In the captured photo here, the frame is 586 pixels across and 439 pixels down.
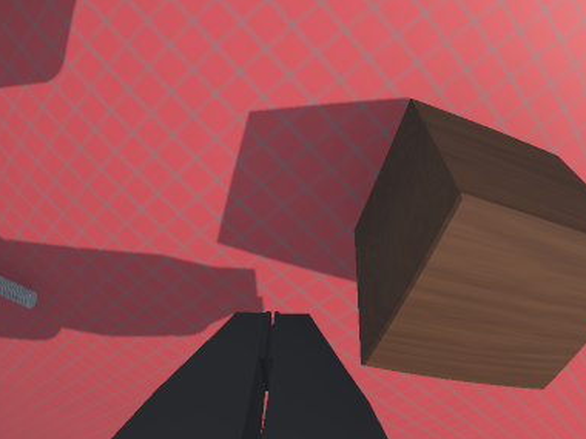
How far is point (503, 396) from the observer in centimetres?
17.8

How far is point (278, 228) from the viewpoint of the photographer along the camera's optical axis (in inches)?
5.30

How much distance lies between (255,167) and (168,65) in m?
0.038

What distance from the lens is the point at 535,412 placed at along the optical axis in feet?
0.611

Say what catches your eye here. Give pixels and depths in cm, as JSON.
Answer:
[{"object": "block", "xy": [483, 256], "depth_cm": 7.0}]

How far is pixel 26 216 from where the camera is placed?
144mm

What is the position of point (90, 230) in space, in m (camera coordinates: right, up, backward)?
(-0.073, -0.005, -0.144)

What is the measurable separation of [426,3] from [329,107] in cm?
3.8

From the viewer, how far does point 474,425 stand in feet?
0.632

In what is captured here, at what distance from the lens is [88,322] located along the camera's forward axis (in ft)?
0.565

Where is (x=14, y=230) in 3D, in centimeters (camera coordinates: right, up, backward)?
(-11.2, -0.7, -14.9)

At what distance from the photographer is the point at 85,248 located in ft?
0.488

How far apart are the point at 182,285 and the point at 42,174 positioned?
2.52 inches

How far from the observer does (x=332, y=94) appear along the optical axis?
0.110 meters
